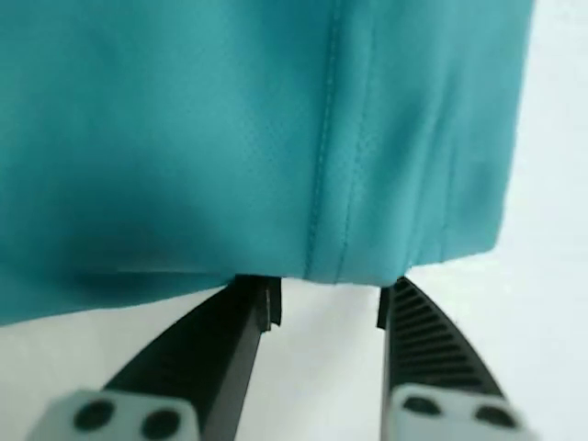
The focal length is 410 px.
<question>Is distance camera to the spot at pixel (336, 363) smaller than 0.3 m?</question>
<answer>Yes.</answer>
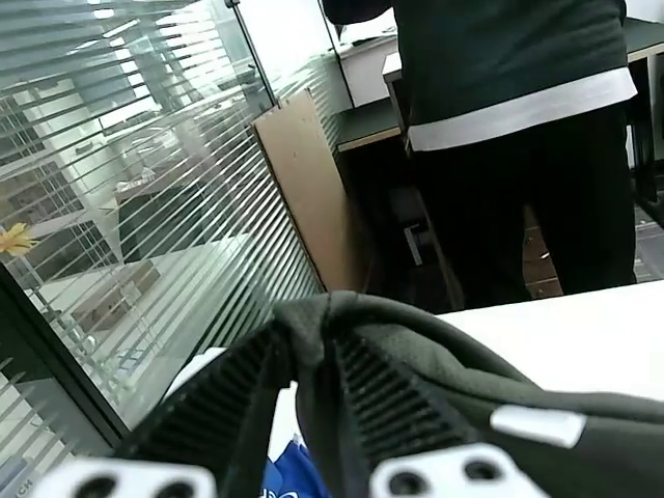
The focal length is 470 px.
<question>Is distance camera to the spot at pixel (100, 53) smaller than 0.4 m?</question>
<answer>No.</answer>
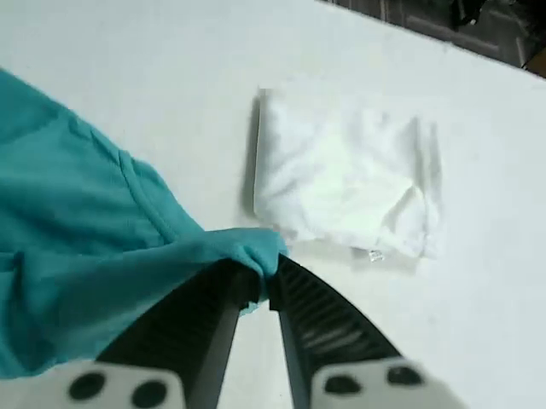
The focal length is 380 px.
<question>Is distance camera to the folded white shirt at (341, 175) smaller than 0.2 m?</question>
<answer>No.</answer>
